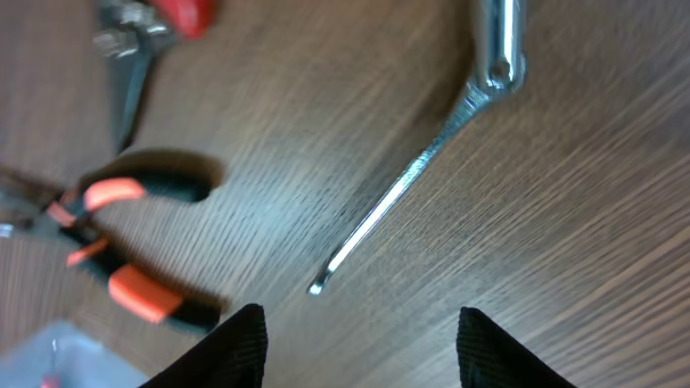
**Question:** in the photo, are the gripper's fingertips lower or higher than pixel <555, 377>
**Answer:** Higher

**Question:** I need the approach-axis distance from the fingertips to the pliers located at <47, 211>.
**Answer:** 4.2 in

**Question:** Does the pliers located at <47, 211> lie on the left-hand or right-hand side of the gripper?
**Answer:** Left

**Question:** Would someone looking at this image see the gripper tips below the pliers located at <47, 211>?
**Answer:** Yes

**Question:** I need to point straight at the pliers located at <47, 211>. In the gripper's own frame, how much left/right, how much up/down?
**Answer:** 6.9 in to the left, 1.0 in down

